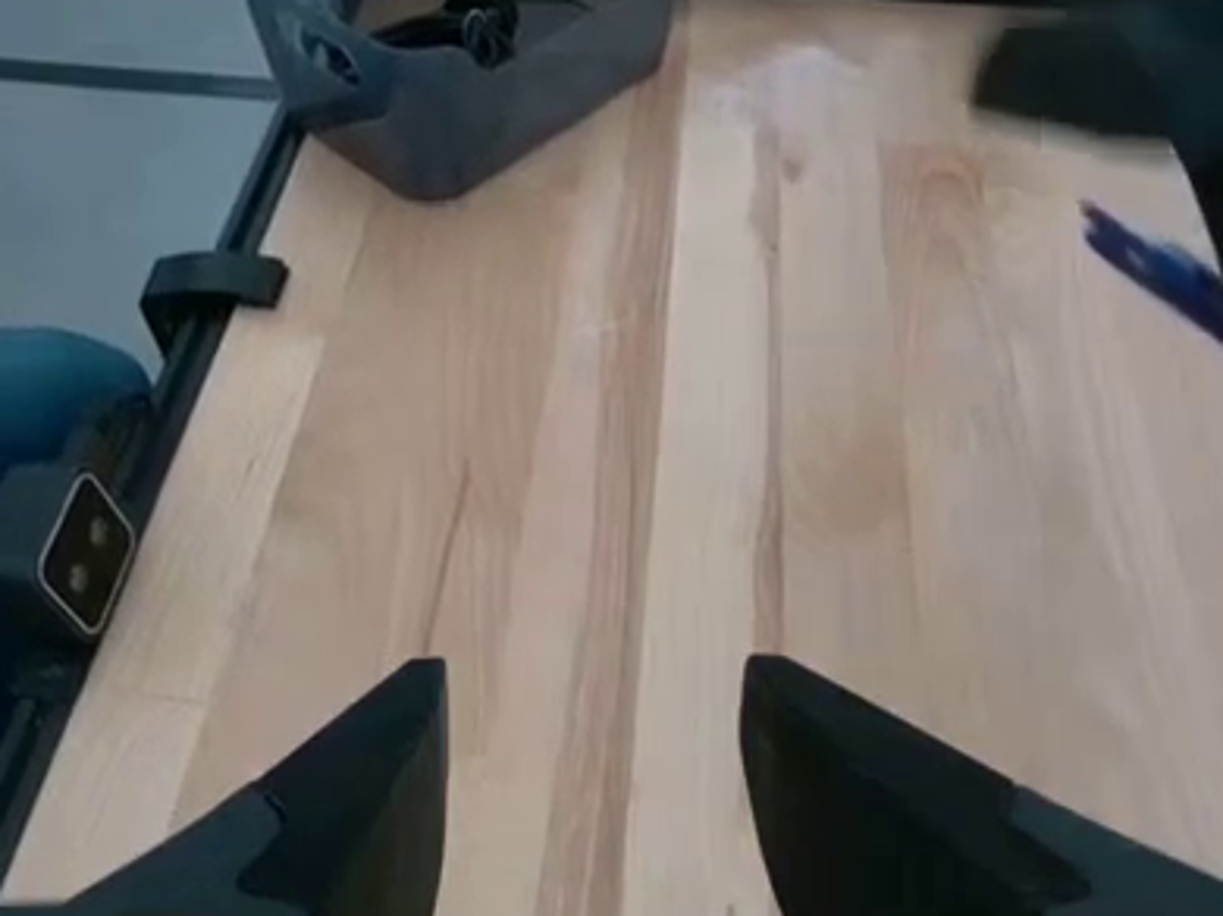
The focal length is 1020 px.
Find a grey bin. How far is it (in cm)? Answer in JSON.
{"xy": [431, 114], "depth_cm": 43.0}
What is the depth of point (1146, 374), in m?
0.399
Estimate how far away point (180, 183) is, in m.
1.772
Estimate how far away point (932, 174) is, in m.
0.469
